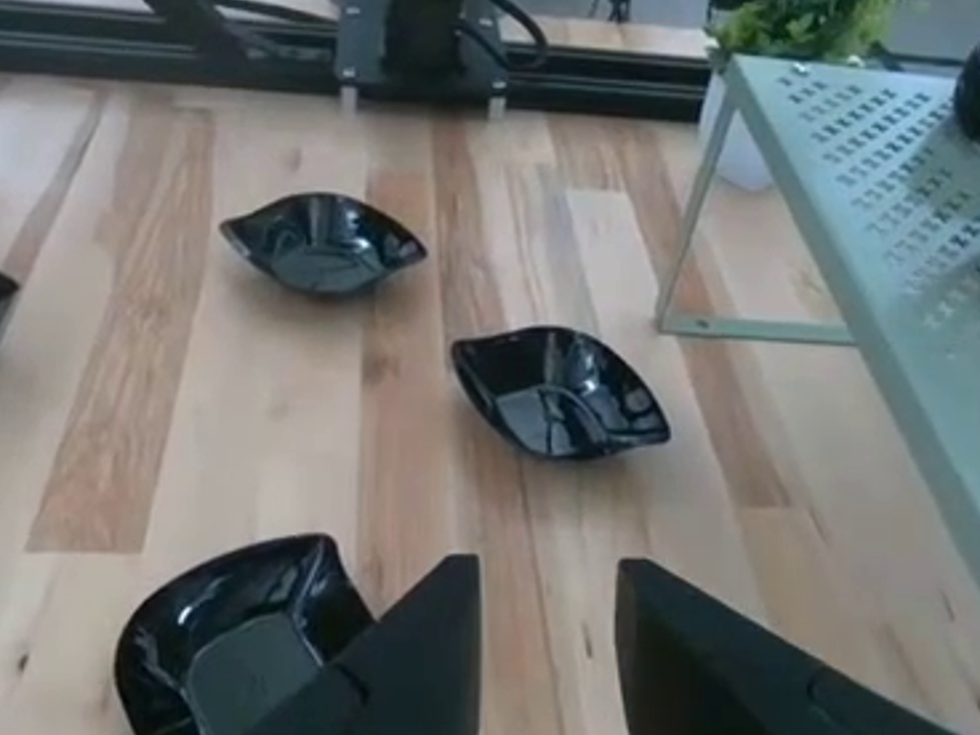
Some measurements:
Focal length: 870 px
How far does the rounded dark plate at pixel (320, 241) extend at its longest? about 10.3 cm
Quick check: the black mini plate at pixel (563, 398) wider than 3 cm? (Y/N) Y
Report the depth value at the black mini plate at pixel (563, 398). about 41.6 cm
